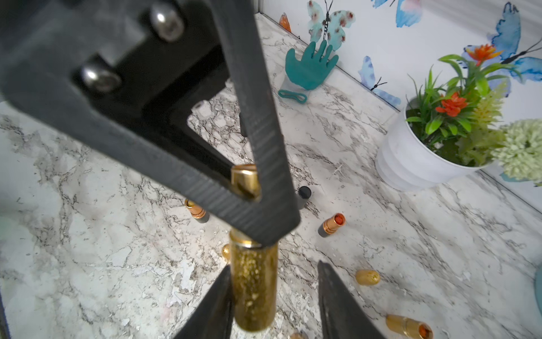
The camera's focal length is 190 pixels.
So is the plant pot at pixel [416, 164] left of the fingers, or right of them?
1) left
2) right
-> 2)
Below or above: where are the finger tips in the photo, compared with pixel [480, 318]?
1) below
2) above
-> 2)
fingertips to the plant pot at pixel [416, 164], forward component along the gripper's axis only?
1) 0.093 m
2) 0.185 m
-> 2)
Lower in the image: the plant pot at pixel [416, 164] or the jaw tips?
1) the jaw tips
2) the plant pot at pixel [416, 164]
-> 1)
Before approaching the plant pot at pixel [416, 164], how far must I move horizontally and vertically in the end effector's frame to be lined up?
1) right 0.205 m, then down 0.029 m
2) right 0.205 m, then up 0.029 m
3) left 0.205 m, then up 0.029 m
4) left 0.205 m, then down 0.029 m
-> 1)
